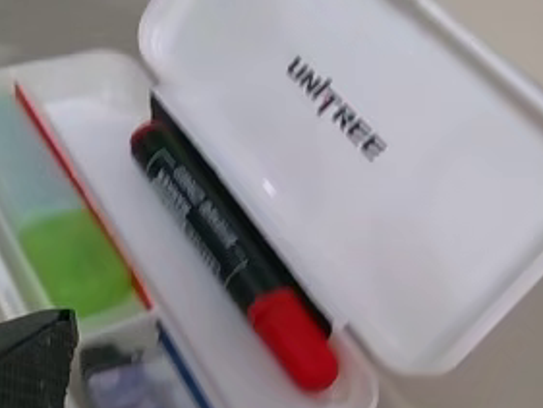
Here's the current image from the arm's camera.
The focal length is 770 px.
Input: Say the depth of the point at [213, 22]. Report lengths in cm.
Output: Close to 30.0 centimeters.
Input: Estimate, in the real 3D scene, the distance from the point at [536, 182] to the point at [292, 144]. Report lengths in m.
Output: Straight line: 0.091 meters.
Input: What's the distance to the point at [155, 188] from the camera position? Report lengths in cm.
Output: Roughly 28.5 centimeters.
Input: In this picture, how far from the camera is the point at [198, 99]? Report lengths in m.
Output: It's about 0.302 meters away.
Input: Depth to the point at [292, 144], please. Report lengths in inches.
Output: I'd estimate 10.6 inches.
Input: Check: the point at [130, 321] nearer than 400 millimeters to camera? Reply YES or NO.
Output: YES
